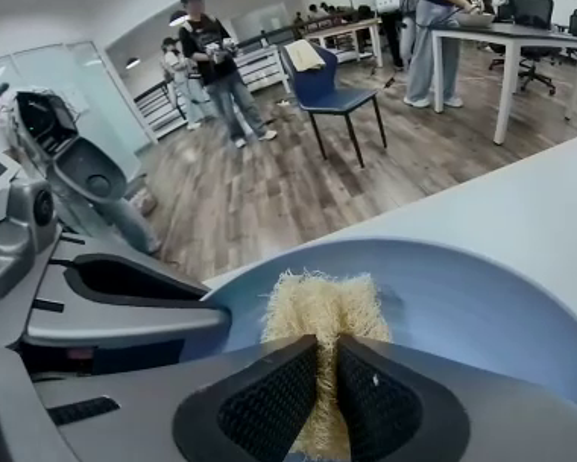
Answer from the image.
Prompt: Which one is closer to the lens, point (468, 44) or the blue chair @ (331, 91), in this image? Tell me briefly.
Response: The blue chair @ (331, 91) is closer to the camera.

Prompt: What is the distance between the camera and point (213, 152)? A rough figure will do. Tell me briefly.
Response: About 269 centimetres.

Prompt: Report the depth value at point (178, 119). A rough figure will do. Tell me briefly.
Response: Roughly 435 centimetres.

